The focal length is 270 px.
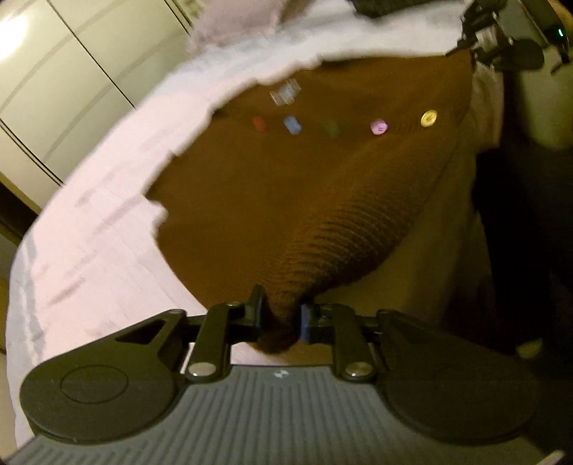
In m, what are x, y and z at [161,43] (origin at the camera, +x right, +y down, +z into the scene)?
(-1.072, -1.656, 1.791)

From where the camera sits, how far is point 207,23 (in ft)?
3.522

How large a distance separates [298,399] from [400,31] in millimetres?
703

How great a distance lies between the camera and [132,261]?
36.8 cm

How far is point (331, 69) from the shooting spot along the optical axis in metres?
0.413

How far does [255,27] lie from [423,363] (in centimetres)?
125.2

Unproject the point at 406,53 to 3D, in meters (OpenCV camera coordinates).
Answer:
(0.230, -0.326, 0.380)

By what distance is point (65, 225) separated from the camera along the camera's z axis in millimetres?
690

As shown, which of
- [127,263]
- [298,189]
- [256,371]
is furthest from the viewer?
[127,263]

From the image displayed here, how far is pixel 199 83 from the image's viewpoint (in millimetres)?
841

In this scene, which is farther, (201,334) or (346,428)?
(201,334)

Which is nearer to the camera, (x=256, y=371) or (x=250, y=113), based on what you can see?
(x=256, y=371)

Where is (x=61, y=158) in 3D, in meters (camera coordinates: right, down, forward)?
(-1.797, -0.579, 1.581)

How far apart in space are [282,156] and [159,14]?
8.211ft

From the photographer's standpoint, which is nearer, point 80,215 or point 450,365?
point 450,365

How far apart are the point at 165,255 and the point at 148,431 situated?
29.7cm

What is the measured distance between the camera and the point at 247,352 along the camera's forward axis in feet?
0.654

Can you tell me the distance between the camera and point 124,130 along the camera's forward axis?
3.309 feet

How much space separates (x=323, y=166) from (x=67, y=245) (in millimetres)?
730

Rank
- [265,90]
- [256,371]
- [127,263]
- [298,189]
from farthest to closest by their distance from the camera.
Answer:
[265,90] → [127,263] → [298,189] → [256,371]

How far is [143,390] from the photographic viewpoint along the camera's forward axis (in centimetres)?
5.0

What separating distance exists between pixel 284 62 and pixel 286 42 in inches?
8.59

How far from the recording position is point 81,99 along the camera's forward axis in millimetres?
1520
